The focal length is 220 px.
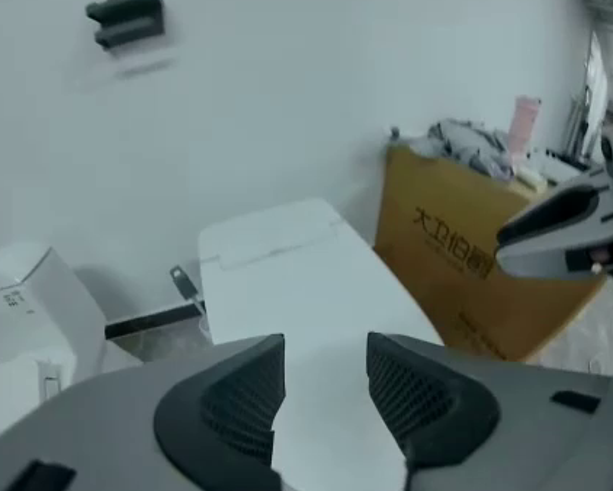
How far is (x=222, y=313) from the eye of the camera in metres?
0.41

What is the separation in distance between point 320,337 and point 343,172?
626 mm

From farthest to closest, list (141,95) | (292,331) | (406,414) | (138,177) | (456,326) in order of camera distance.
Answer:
(456,326)
(138,177)
(141,95)
(292,331)
(406,414)

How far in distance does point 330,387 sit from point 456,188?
0.61 meters

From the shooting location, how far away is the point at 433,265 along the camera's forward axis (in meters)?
0.74

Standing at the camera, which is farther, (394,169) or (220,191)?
(394,169)

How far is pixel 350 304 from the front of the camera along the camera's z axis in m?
0.41

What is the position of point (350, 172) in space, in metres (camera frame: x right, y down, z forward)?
(0.170, -0.286, 0.807)

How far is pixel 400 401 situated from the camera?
6.8 cm

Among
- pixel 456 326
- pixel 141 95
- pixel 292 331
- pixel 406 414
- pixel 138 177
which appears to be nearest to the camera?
pixel 406 414

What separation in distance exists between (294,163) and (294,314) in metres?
0.51

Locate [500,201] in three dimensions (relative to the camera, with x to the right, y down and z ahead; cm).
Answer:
(49.4, -10.7, 43.0)

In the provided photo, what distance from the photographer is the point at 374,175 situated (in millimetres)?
854

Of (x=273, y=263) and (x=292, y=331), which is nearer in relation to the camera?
(x=292, y=331)

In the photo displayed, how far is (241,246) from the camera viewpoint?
1.789ft

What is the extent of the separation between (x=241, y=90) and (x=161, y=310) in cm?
91.5

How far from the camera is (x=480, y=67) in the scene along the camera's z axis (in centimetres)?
67.4

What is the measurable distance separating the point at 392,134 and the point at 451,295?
62.1 centimetres

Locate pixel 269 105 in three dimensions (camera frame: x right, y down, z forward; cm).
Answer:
(-11.6, -41.2, 57.2)

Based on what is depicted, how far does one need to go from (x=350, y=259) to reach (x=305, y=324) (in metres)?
0.19

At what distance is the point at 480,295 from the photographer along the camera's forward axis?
1.860 ft

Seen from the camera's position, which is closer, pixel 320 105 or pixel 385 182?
pixel 320 105

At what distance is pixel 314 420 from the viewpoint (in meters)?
0.28
